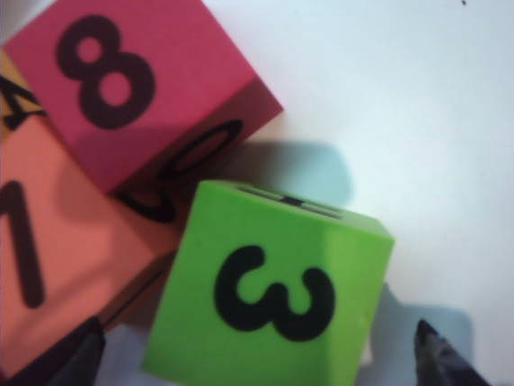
After mirroring the image top-to-bottom, on which side of the gripper, right or left, would the orange block near (x=80, y=255) sit?
A: left B: right
A
If the arm must stay on the far side of the green block near (x=273, y=290) from the orange block near (x=80, y=255), which side of the green block near (x=273, y=290) should it be on, right or left?
A: right B: left
A
